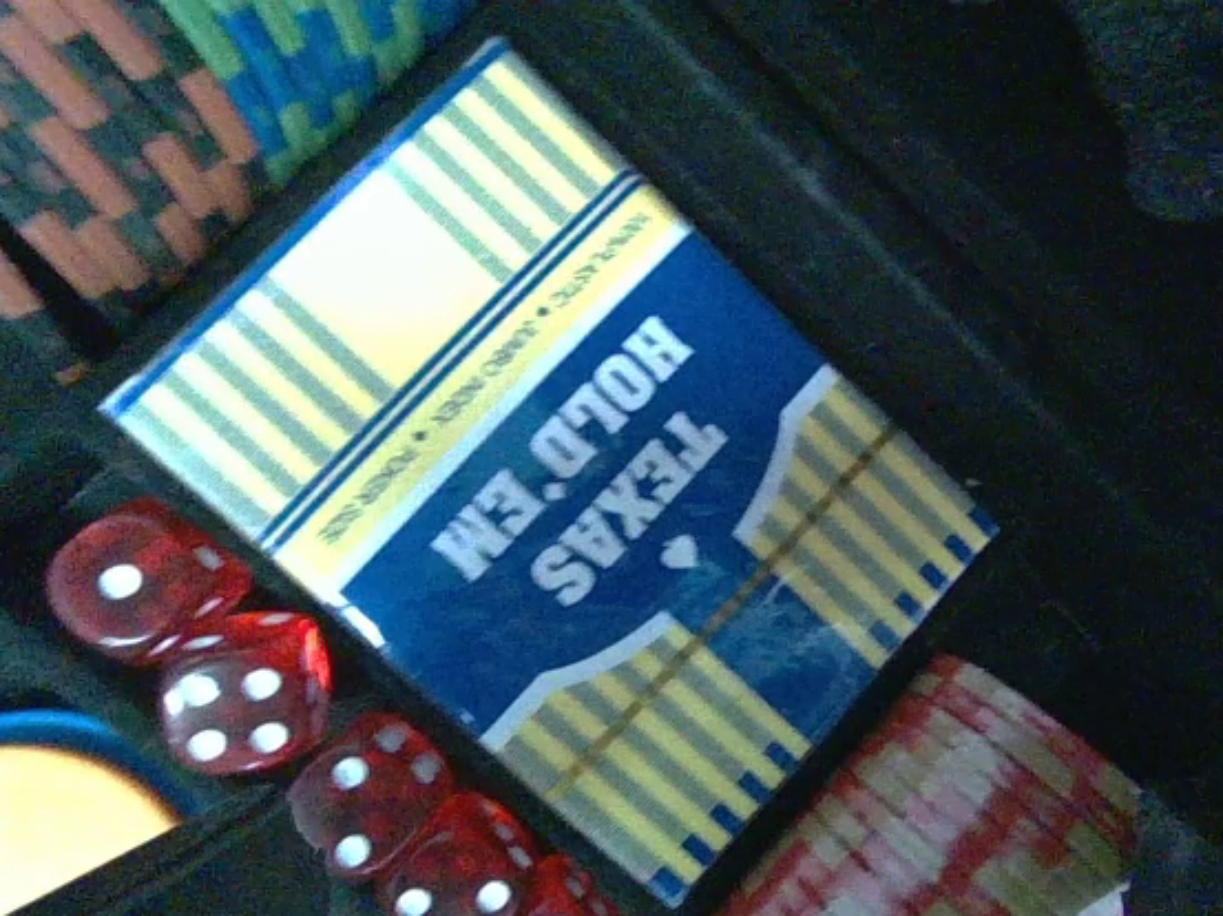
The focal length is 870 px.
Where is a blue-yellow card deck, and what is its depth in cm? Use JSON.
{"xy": [494, 403], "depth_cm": 10.5}
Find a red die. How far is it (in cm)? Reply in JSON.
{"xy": [140, 574], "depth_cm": 10.5}
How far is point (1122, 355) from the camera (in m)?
0.102
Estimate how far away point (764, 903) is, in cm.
10.6
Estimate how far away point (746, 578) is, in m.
0.109
